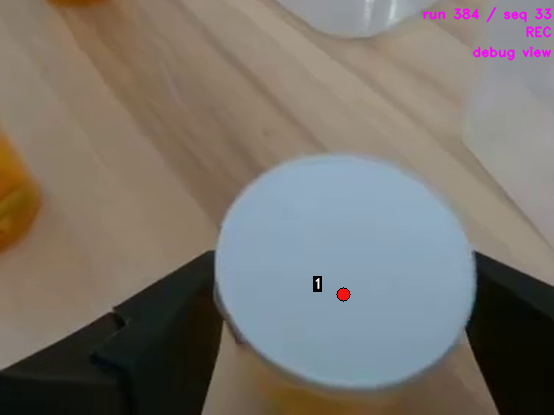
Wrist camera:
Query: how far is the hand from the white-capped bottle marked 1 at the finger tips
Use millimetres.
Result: 30 mm
